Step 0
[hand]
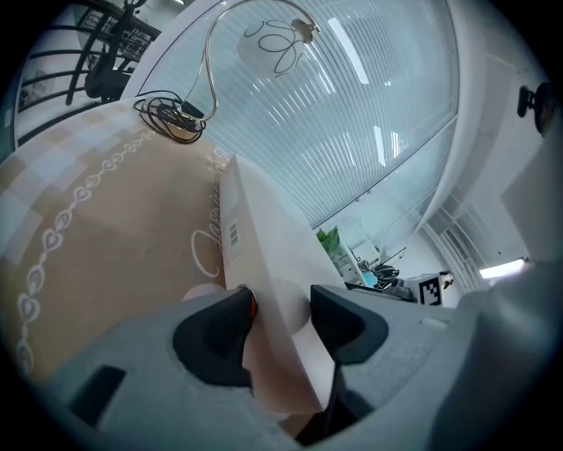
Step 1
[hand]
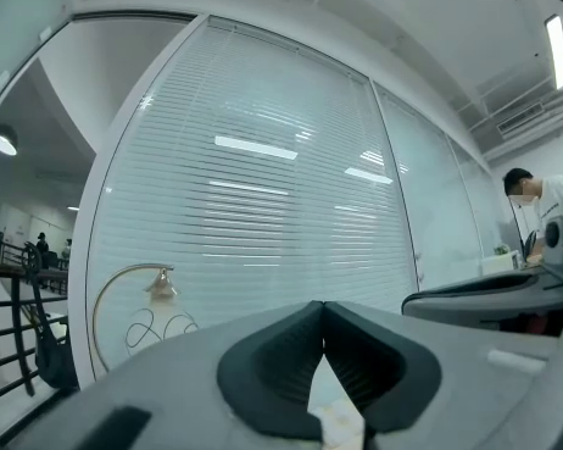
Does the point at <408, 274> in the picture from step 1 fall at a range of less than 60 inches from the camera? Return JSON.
{"result": true}
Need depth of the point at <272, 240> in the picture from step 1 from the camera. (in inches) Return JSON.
{"result_in": 21.0}
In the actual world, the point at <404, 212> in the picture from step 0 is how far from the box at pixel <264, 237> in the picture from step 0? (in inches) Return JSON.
{"result_in": 75.9}
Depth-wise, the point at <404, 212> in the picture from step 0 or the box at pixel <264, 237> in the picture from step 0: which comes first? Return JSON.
{"result": "box at pixel <264, 237> in the picture from step 0"}
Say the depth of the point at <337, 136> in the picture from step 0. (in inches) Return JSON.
{"result_in": 19.1}
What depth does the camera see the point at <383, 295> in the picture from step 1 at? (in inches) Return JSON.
{"result_in": 23.4}
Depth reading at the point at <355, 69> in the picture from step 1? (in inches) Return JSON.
{"result_in": 36.2}
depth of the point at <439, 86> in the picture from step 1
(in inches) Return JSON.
{"result_in": 62.7}
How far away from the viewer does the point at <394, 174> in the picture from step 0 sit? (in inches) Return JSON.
{"result_in": 29.1}
